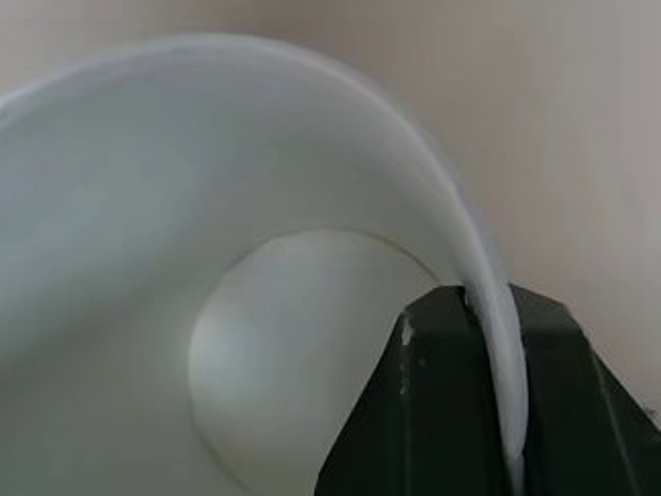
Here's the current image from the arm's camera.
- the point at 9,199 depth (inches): 3.5
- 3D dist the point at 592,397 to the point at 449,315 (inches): 0.6
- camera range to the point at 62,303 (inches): 4.2
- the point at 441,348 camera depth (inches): 2.8
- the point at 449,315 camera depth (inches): 3.0
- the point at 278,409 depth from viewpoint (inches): 5.3
